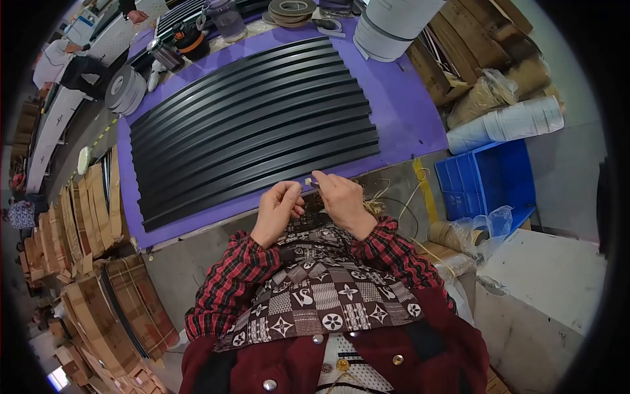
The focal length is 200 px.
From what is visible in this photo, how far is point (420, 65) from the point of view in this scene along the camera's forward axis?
100.2 cm

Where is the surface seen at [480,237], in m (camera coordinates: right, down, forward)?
(0.950, 0.162, 0.775)

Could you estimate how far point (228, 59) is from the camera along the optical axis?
513 millimetres

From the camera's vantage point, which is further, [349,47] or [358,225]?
[349,47]

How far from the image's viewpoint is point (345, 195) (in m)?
0.317

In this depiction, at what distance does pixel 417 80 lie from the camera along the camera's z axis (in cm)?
50.3

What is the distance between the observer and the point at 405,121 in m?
0.501

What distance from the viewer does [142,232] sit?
1.821 ft

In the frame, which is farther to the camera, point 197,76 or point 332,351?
point 197,76

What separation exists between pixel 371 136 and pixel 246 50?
0.511m

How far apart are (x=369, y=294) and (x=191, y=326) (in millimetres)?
275

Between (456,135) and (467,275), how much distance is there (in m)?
0.922

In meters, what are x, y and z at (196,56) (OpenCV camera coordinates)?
(-0.413, -0.576, 0.523)

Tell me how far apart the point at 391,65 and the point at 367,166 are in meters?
0.373

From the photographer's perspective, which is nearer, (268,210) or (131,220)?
(268,210)

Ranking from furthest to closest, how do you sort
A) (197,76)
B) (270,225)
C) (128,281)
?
(128,281) > (197,76) > (270,225)

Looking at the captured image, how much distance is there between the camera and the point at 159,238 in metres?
0.559

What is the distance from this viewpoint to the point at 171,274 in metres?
1.286

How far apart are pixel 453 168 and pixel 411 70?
79.5 cm

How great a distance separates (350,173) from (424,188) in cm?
97.7

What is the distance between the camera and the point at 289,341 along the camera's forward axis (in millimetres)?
165

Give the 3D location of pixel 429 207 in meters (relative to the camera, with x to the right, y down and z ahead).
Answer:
(0.887, -0.006, 1.238)

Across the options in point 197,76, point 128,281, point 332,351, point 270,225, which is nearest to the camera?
point 332,351
